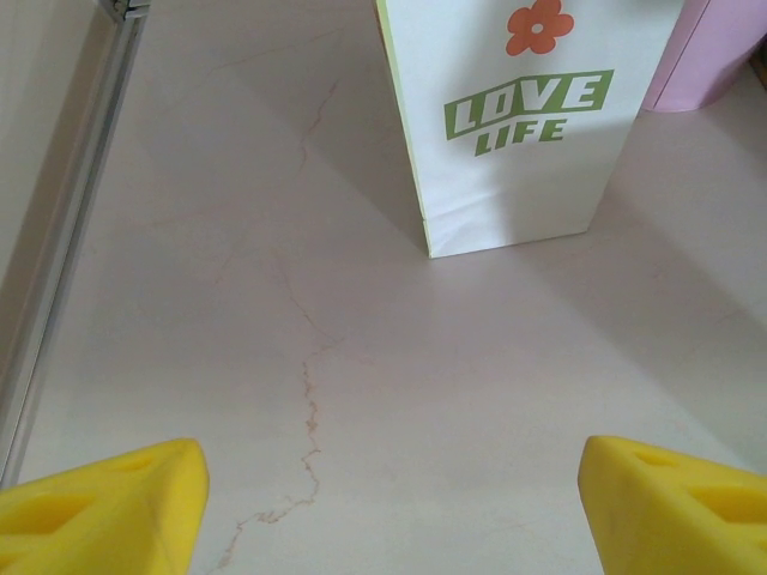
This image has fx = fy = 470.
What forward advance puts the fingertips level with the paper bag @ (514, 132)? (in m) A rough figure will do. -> 0.17
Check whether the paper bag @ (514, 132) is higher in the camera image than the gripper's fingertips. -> yes
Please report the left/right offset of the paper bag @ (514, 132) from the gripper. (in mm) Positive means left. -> -62
